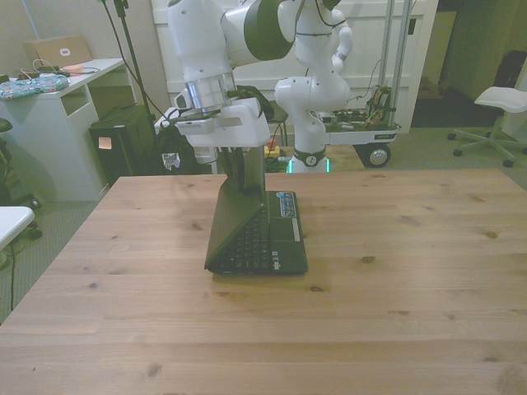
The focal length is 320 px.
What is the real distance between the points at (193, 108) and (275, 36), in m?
0.184
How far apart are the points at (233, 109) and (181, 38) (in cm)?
13.4
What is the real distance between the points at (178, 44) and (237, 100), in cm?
12.7
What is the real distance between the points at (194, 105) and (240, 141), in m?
0.102
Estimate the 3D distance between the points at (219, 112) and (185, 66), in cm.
9.1
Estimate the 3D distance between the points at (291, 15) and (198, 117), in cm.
23.9
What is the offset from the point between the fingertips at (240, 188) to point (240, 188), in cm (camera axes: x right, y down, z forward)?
0.1, -0.1, -1.3
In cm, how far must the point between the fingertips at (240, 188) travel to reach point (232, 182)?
2.3
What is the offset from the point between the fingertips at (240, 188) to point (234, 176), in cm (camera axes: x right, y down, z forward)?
-1.0, -2.4, -2.4
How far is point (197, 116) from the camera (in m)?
0.601
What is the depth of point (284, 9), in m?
0.518
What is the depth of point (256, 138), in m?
0.534
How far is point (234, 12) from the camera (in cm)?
54.4
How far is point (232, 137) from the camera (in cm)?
57.0
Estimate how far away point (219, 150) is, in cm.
62.1
